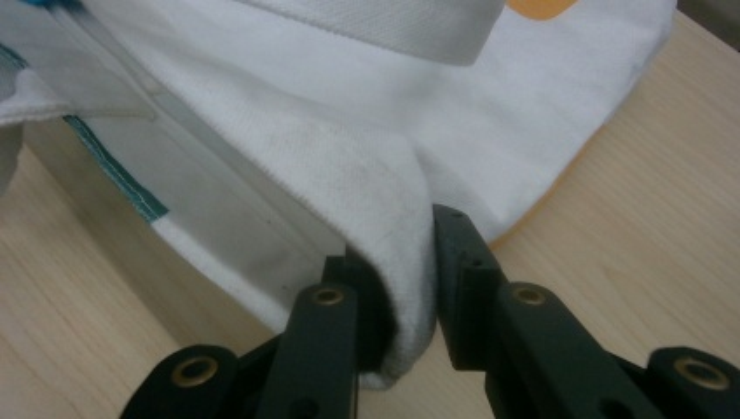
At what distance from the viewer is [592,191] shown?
21.1cm

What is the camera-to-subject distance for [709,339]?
182 millimetres

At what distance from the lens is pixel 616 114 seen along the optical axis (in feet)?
0.825

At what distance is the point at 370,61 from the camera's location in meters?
0.197
